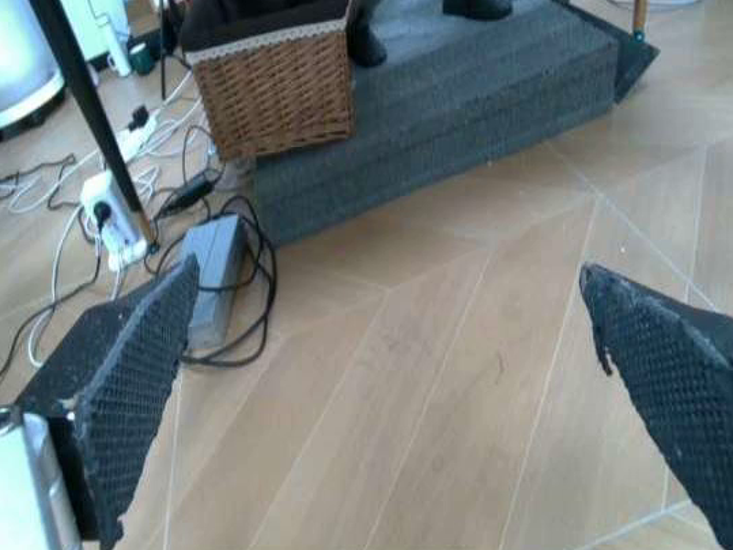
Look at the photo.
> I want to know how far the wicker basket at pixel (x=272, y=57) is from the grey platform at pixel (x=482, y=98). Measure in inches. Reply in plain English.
That's roughly 16.3 inches.
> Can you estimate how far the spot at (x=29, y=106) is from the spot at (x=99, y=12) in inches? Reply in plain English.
Looks like 20.7 inches.
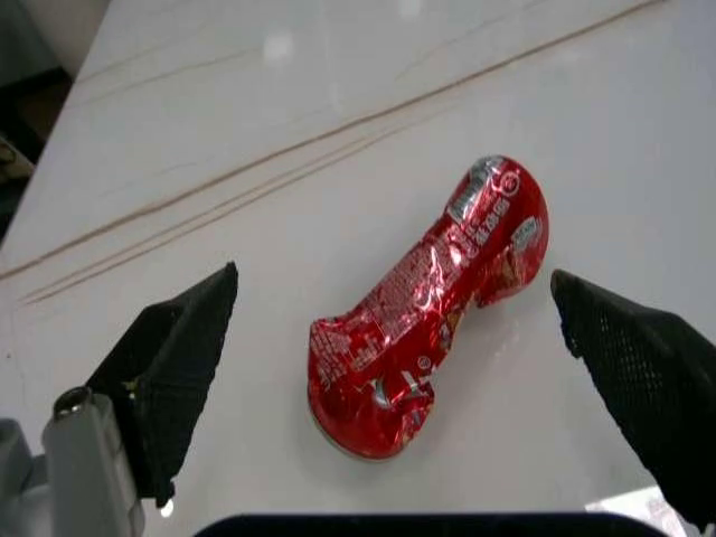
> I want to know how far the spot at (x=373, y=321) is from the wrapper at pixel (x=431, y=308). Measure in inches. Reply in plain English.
That's roughly 1.0 inches.
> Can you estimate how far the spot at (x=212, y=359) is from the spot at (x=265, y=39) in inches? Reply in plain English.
Looks like 13.6 inches.
